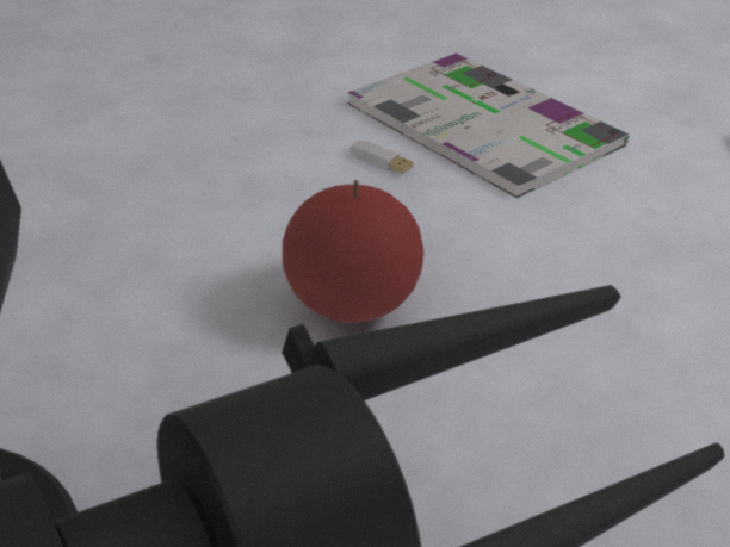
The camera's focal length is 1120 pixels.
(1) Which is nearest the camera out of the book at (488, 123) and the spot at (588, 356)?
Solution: the spot at (588, 356)
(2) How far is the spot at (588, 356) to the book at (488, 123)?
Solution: 24.9cm
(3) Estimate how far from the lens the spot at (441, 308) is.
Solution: 63.8cm
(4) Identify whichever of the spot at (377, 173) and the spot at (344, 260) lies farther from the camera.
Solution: the spot at (377, 173)
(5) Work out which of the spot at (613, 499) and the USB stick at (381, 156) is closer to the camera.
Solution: the spot at (613, 499)
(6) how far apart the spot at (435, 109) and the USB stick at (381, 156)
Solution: 8.2cm
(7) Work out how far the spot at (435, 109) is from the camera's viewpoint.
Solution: 81.7cm
